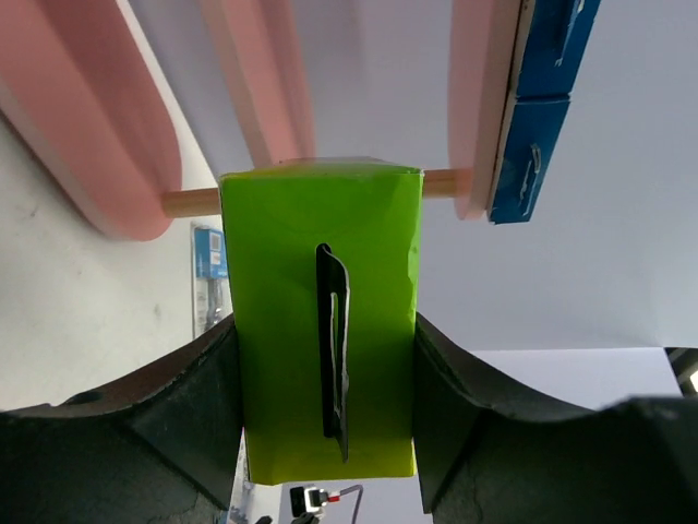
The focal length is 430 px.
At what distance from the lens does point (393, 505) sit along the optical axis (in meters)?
0.946

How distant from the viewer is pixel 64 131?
34.0cm

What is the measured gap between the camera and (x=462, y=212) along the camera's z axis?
389mm

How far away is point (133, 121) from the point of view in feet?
1.415

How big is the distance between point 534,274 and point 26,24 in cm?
82.5

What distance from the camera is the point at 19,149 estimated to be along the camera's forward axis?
328 millimetres

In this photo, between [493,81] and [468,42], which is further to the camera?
[468,42]

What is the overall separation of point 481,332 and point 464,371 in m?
0.998

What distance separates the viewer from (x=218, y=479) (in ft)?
0.345

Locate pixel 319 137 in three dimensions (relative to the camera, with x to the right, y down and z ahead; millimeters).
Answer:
(-40, -187, 618)

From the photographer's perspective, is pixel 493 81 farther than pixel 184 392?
Yes

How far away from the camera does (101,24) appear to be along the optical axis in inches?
15.42

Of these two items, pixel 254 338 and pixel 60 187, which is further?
pixel 60 187

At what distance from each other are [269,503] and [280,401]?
0.843 m

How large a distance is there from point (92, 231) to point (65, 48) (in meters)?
0.156

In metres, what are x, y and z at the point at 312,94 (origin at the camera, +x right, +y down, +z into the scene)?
(-0.045, -0.227, 0.564)

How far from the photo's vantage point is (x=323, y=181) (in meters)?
0.108

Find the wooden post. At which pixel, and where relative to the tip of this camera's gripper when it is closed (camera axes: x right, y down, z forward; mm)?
[188, 200], offset (-169, -90, 321)
